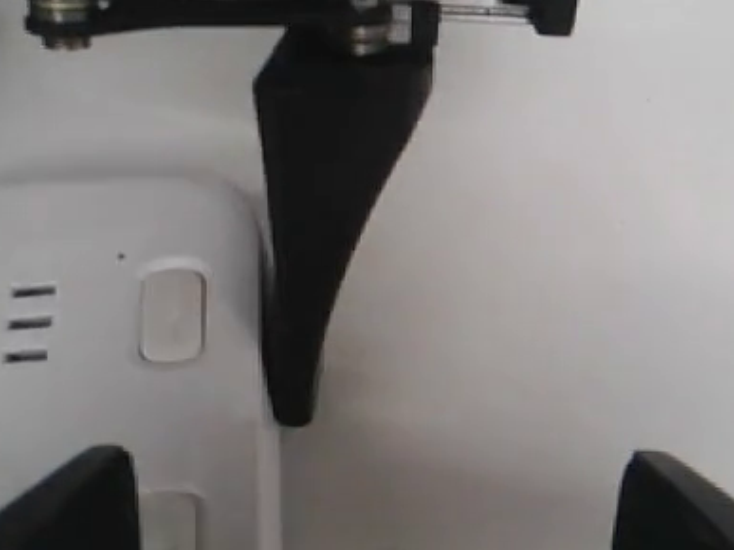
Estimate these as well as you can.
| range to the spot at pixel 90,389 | 15.7 cm |
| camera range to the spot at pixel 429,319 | 19.1 cm |
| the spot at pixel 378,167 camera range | 13.8 cm |
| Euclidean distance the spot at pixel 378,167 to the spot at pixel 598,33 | 10.5 cm |
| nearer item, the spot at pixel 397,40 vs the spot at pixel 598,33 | the spot at pixel 397,40 |
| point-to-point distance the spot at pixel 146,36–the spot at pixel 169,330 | 9.6 cm |
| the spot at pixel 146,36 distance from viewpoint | 22.8 cm |
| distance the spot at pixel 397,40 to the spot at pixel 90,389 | 7.7 cm |
